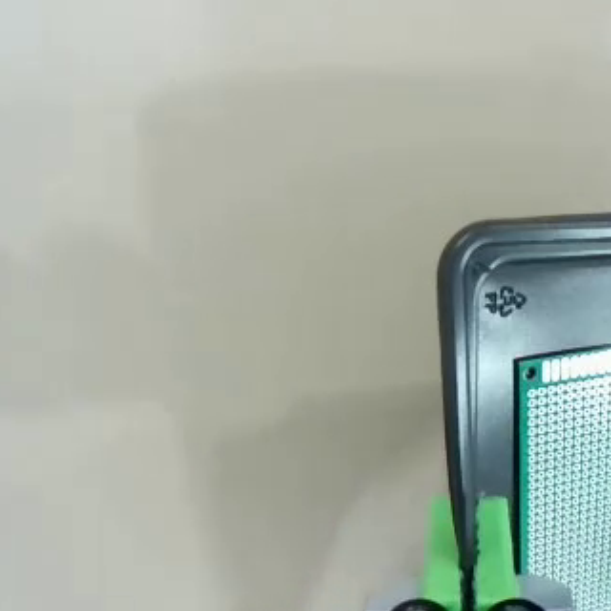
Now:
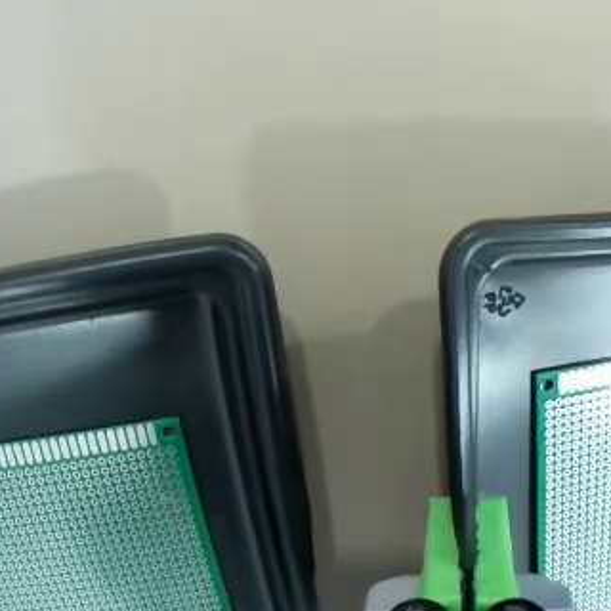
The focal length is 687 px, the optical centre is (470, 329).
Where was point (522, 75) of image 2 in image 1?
out of view
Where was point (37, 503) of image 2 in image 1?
out of view
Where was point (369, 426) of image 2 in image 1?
out of view
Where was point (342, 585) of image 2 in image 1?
out of view
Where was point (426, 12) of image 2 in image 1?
out of view
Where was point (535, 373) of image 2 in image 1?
moved
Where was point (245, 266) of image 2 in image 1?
out of view
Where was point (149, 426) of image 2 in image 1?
out of view
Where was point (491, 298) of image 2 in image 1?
moved
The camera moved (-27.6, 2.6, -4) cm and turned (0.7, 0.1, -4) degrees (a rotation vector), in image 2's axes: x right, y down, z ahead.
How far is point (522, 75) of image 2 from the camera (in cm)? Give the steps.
In image 1: out of view, so can't triangulate
Depth ≈ 15.6 cm
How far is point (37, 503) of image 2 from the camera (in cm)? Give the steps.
In image 1: out of view, so can't triangulate
Depth ≈ 14.0 cm
